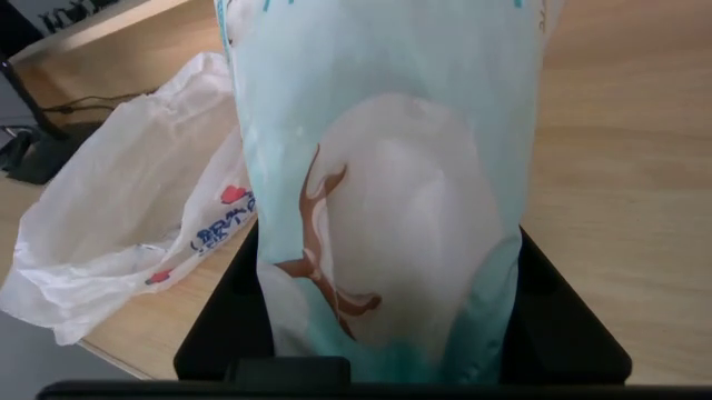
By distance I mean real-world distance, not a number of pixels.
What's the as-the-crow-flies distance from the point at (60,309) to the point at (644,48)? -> ~52.6 centimeters
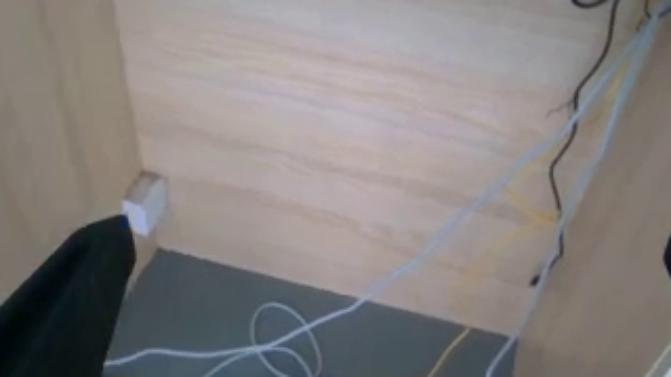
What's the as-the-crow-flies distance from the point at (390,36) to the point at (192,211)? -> ~54.1 centimeters
